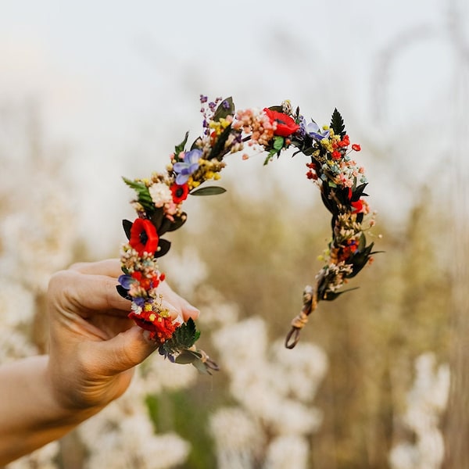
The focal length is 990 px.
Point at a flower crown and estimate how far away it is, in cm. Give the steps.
Position in the image: (206, 168)
Edges: (119, 292), (349, 140)
Apparent span = √((349 - 119)² + (292 - 140)²) = 276 px
Actual span ≈ 19.1 cm
Distance from the camera = focal length · actual span / apparent span = 990 · 19.1 / 276 = 68.5 cm
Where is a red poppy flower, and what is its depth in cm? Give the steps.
Position in the image: (155, 324)
Edges: (130, 313), (173, 333)
Apparent span = √((173 - 130)² + (333 - 313)²) = 47 px
Actual span ≈ 3.3 cm
Distance from the camera = focal length · actual span / apparent span = 990 · 3.3 / 47 = 69.5 cm
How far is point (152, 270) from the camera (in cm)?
66.8
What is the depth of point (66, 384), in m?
0.77
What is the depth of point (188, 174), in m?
0.67
